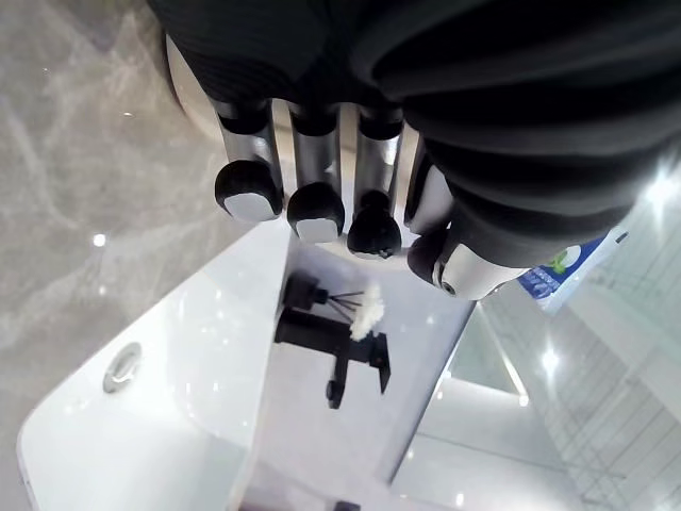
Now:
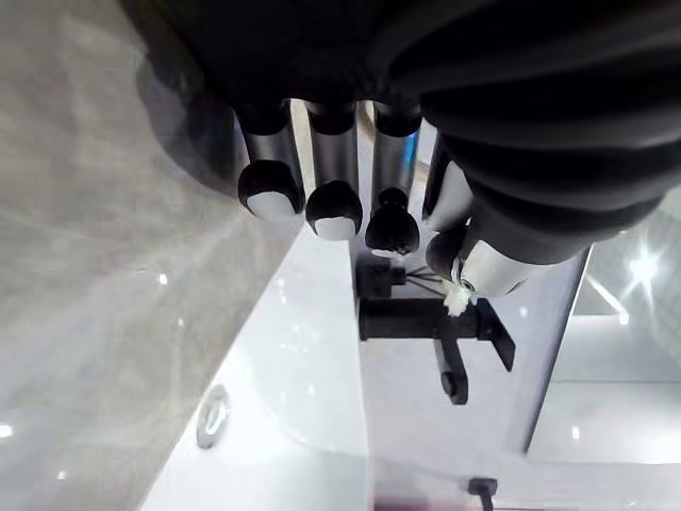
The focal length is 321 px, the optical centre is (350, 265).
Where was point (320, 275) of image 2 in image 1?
[256, 276]
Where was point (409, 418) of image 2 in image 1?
[298, 429]
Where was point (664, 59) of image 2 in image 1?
on the gripper
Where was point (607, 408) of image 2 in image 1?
[461, 457]
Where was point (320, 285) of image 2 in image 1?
[253, 285]
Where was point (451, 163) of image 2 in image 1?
on the gripper
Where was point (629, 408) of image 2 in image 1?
[478, 461]
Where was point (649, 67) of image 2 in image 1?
on the gripper
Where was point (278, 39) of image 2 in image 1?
on the gripper
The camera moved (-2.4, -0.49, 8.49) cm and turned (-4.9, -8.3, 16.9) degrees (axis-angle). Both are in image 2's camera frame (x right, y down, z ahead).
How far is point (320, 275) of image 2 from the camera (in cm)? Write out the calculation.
Same point in image 1: (256, 276)
Lens distortion: small
Corrected for the turn = (256, 276) rotated by (4.9, 8.3, -16.9) degrees = (307, 268)
Disparity in x = 307 - 320 = -13 px
Pixels from centre = 307 - 350 = -43 px
Depth = (focal length * move right - pixels from centre * move ahead) / disparity = (321 * (-2.4) - (-43) * 8.49) / (-13) = (-770.4 - (-365.07)) / (-13) = -405.33 / (-13) = 31.2 cm
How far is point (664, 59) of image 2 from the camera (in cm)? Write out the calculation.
Same point in image 1: it moves with the camera, so can't triangulate
Depth ~ 3.7 cm
